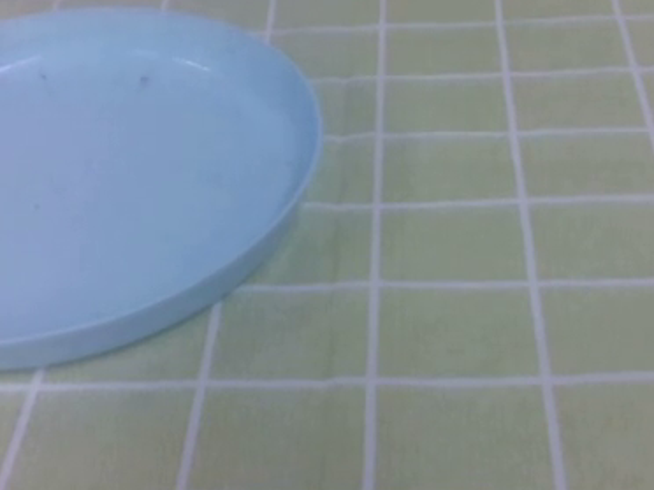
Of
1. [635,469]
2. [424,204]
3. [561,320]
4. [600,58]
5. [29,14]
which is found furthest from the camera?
[29,14]

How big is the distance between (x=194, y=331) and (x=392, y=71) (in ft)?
0.58

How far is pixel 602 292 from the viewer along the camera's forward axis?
34.5 cm

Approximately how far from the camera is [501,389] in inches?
12.33

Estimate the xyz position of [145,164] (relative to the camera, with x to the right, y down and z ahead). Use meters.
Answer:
(-0.071, -0.031, 0.418)

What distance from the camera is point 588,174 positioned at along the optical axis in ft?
1.30

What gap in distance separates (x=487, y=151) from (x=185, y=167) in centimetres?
11.7

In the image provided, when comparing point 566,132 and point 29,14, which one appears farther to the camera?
point 29,14

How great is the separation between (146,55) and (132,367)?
19.1 centimetres

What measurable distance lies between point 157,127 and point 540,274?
17.4 cm

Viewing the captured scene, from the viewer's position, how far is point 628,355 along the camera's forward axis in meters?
0.32

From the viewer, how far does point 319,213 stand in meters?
0.39

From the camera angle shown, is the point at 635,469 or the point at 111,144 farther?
the point at 111,144

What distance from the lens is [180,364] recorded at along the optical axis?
13.03 inches

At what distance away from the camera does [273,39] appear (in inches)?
19.53

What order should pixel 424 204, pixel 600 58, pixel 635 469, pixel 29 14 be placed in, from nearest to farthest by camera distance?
pixel 635 469, pixel 424 204, pixel 600 58, pixel 29 14

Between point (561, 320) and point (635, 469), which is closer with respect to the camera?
point (635, 469)

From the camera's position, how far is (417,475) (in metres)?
0.29

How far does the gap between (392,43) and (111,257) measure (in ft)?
0.60

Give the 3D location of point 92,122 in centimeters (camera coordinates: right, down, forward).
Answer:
(-9.7, -5.1, 44.5)

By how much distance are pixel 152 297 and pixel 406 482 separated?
0.11 m

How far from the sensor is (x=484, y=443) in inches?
11.70

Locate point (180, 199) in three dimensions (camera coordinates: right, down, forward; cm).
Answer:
(-5.5, -1.7, 39.9)
